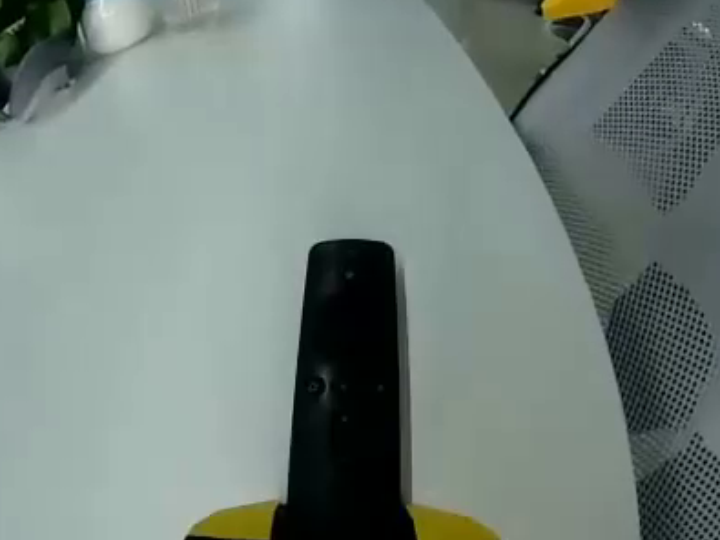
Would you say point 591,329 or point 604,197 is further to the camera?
point 604,197

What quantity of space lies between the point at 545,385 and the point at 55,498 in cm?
22.5

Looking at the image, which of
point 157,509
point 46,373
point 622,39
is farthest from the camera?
point 622,39

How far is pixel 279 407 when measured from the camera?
5.57 inches

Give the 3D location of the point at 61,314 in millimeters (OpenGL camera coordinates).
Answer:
(-162, -19, -163)

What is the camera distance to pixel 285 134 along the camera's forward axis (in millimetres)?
245

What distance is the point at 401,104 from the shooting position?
270mm

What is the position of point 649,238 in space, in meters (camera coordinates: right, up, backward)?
(0.159, 0.023, -0.168)

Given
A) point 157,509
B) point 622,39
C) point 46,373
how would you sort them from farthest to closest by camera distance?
point 622,39 > point 46,373 > point 157,509

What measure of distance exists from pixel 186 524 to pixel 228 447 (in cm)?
3.6

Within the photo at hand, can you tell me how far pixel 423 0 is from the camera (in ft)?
1.58

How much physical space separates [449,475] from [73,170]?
324 mm

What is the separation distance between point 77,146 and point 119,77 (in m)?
0.14

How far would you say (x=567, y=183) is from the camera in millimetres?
223

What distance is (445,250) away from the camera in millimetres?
188

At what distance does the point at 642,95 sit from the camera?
0.539 feet

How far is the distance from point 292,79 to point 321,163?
12.5cm

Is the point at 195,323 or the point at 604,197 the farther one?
the point at 604,197

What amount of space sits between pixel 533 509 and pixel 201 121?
1.027 ft

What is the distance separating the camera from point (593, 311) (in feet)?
0.55

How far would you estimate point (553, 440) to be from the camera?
0.13 metres

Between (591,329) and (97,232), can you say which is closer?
(591,329)

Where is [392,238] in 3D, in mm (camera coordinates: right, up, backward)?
(16, 16, -192)
